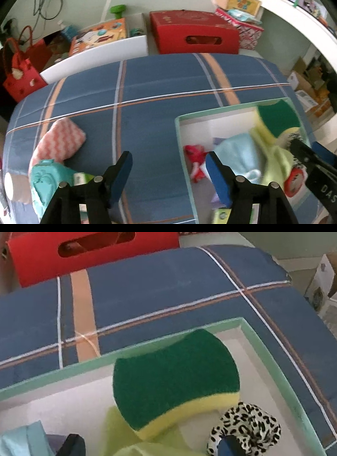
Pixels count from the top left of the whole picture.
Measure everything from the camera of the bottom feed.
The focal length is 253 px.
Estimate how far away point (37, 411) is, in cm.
22.9
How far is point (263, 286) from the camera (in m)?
0.31
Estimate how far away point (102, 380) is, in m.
0.24
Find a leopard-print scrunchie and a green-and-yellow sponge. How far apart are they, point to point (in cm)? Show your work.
Leopard-print scrunchie: pixel (252, 423), depth: about 17.7 cm
Green-and-yellow sponge: pixel (178, 378), depth: about 18.9 cm
Gap in the image plane: about 6.6 cm
Depth gap = 18.9 - 17.7 = 1.2 cm
Straight-line distance = sqrt(gap in the image plane^2 + depth gap^2) = sqrt(6.6^2 + 1.2^2) = 6.7 cm
